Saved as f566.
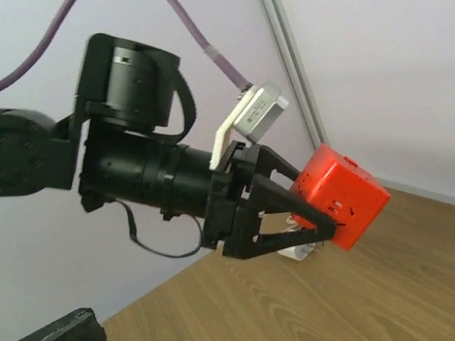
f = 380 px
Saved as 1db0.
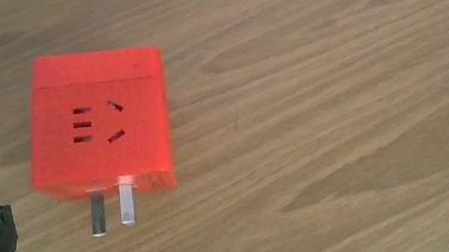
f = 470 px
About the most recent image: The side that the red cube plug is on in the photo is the left.
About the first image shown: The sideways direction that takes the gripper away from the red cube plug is left.
